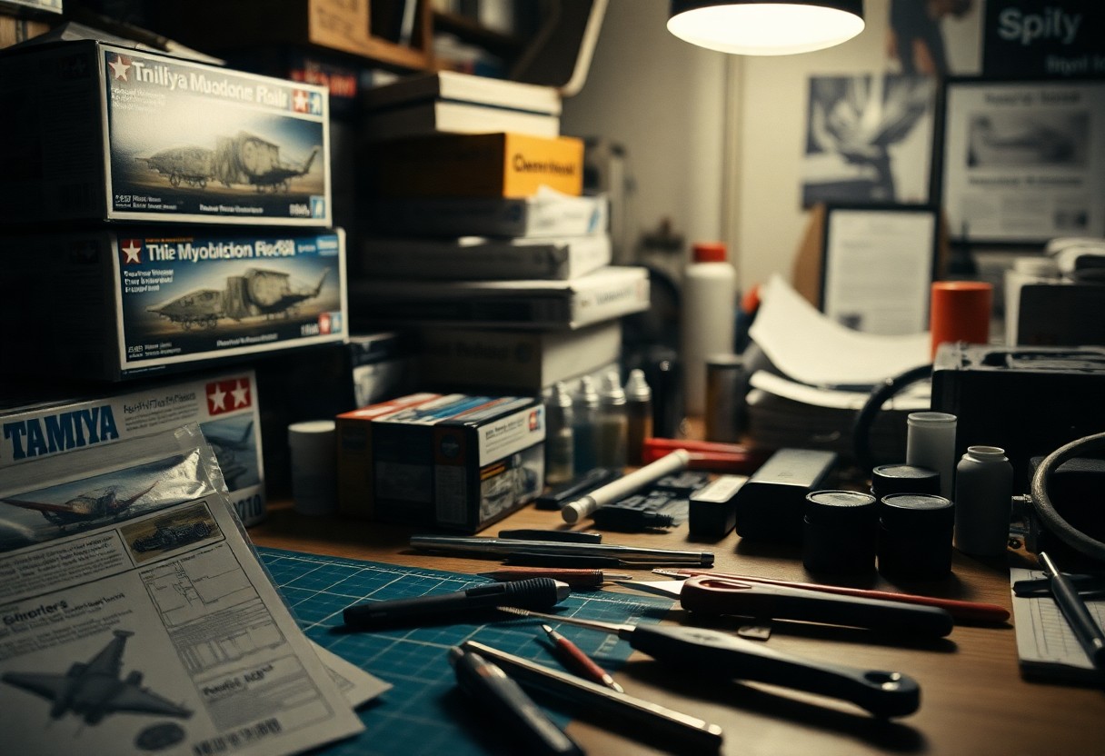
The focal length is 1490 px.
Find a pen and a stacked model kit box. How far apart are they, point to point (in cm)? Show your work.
Pen: pixel (561, 548), depth ≈ 74.4 cm
Stacked model kit box: pixel (455, 460), depth ≈ 78.6 cm
Difference in the image plane ≈ 6.9 cm
Depth difference = 78.6 - 74.4 = 4.2 cm
Total distance = √(difference in the image plane² + depth difference²) = √(6.9² + 4.2²) = 8.1 cm
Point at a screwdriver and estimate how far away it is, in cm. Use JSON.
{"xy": [757, 663], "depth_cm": 60.9}
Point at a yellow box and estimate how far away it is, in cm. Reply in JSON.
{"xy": [477, 166], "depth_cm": 95.3}
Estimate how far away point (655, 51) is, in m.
1.24
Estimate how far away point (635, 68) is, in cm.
124.8
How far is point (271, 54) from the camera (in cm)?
90.3
